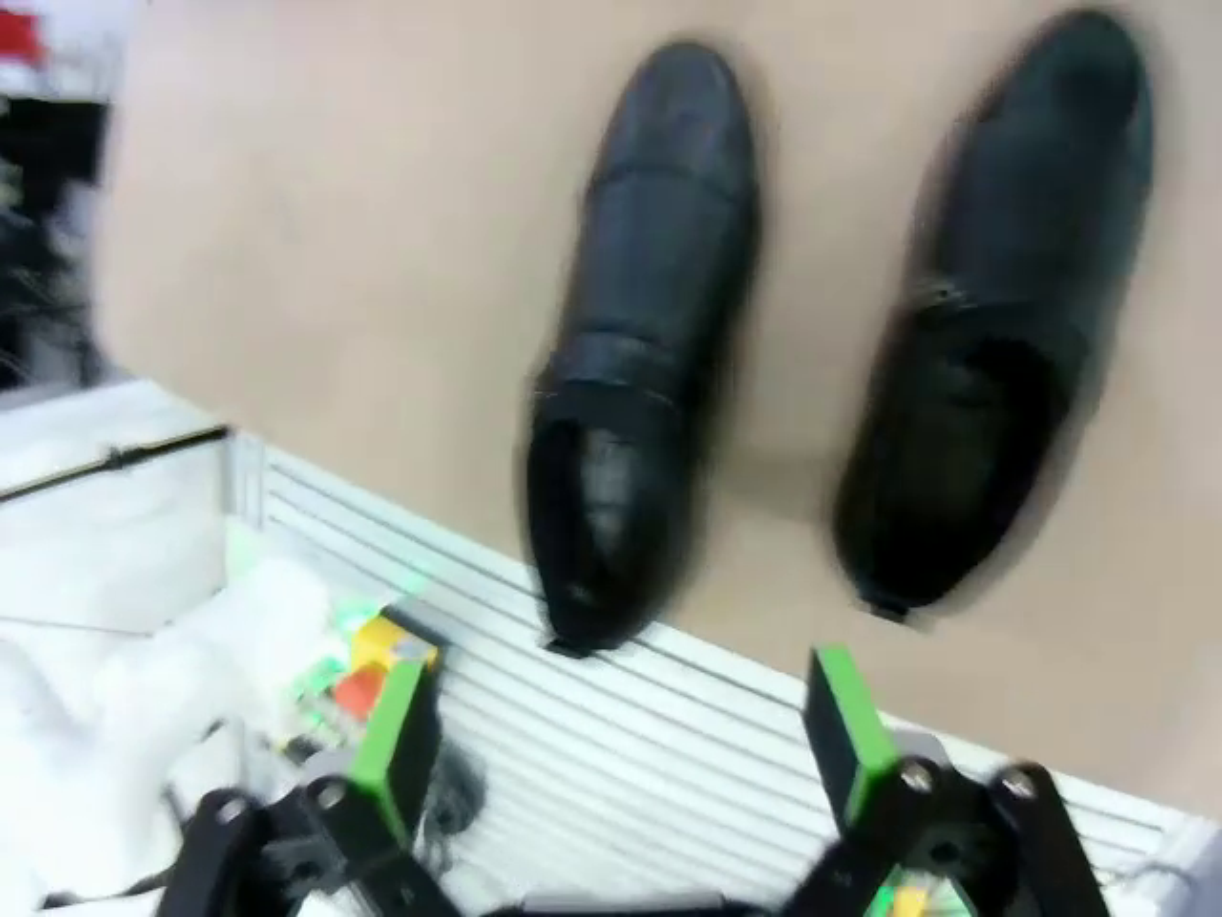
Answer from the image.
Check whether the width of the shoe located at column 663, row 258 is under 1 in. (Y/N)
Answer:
N
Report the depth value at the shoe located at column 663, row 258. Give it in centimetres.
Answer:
The camera is 25.5 cm from the shoe located at column 663, row 258.
